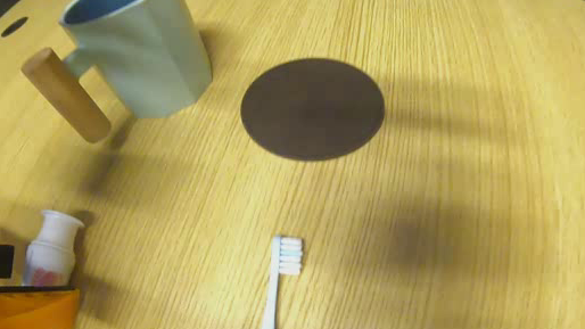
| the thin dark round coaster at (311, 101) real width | 9.5 centimetres. |
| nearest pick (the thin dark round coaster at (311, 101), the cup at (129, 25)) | The cup. |
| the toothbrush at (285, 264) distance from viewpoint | 18.8 centimetres. |
